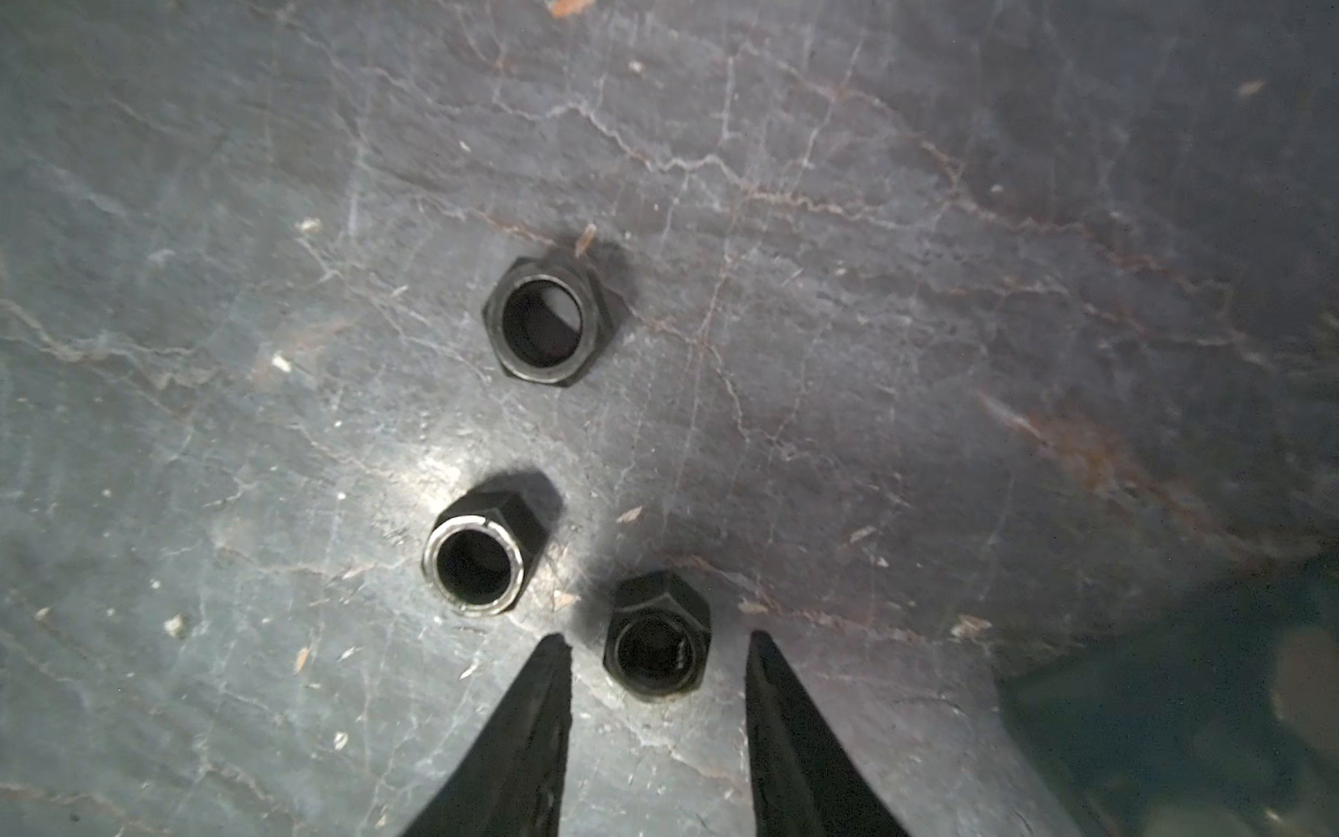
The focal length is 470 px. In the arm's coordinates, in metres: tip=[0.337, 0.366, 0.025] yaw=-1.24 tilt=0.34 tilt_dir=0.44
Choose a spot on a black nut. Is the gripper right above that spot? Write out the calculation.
Black nut: pixel (657, 640)
Going straight down, the gripper lands at: (661, 672)
Error right in the picture ≈ -0.002 m
Error up in the picture ≈ 0.005 m
Picture right, in the arm's axes = (cos(yaw), sin(yaw)) = (cos(-1.24), sin(-1.24)) = (0.325, -0.946)
Picture up, in the arm's axes = (-sin(yaw), cos(yaw)) = (0.946, 0.325)
Move = error right * picture right + error up * picture up = -0.002 * (0.325, -0.946) + 0.005 * (0.946, 0.325) = (0.004, 0.004) m
Target = tip + move = (0.337, 0.366) + (0.004, 0.004) = (0.341, 0.370) m
Distance to move = sqrt(0.004^2 + 0.004^2) = 0.006 m
Lined up (within 0.02 m)? 0.006 < 0.02, so yes
